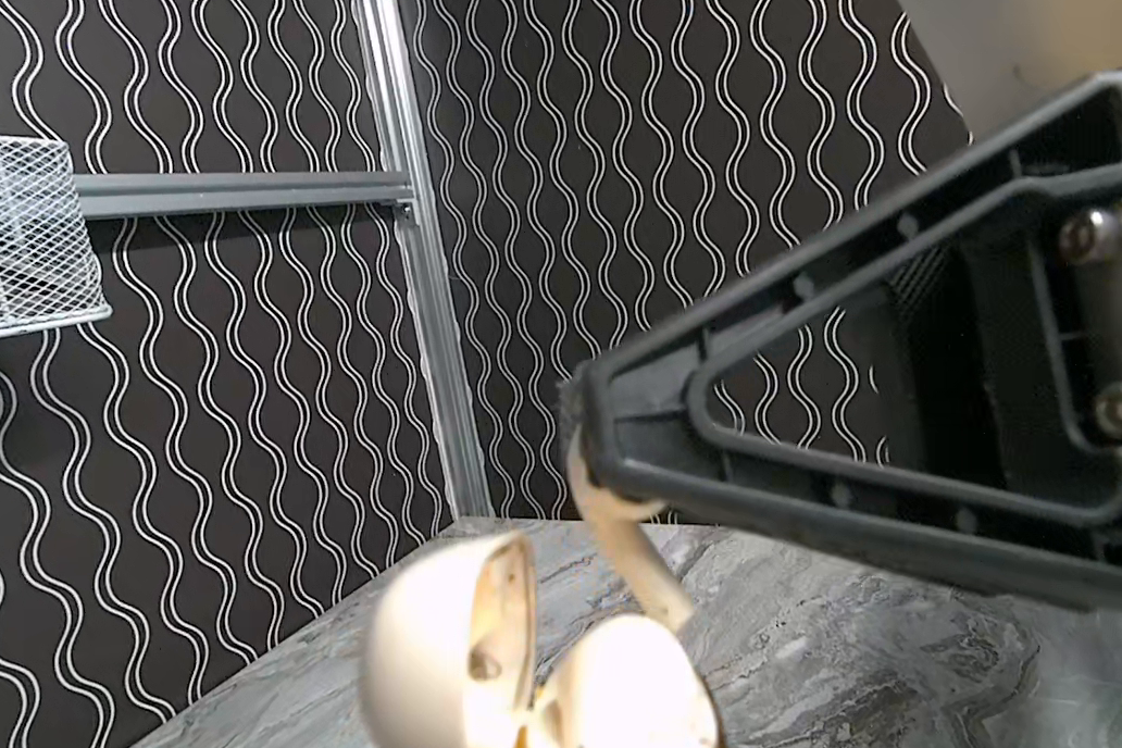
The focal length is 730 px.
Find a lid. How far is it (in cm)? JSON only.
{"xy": [450, 637], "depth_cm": 6.9}
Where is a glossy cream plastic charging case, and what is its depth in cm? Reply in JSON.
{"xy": [610, 746], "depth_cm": 7.0}
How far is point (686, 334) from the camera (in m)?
0.095
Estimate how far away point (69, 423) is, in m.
0.576
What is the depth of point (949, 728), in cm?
44.7
